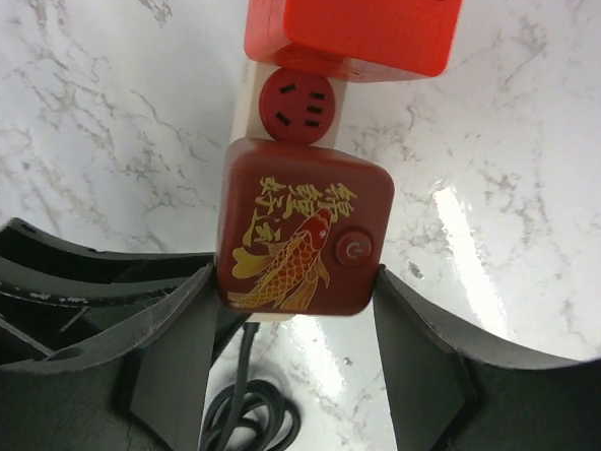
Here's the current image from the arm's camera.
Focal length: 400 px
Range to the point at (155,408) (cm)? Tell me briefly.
The depth of the point at (155,408) is 8.4 cm.
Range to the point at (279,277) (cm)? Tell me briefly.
The depth of the point at (279,277) is 13.2 cm.
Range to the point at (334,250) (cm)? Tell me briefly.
The depth of the point at (334,250) is 13.2 cm.
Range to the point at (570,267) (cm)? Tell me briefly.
The depth of the point at (570,267) is 23.3 cm.
